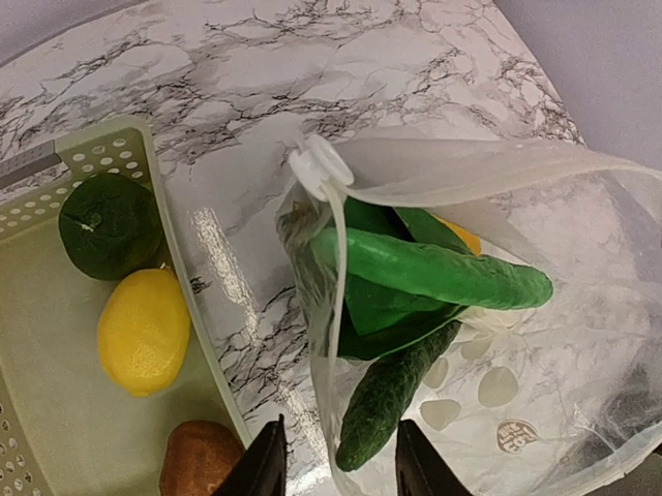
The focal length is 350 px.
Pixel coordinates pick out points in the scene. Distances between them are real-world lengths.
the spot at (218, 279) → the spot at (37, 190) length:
0.15 m
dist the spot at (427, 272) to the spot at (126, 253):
0.18 m
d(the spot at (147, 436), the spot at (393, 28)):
0.48 m
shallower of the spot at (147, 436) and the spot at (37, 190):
The spot at (37, 190)
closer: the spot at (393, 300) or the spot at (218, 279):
The spot at (393, 300)
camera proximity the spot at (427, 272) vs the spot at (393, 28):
The spot at (427, 272)
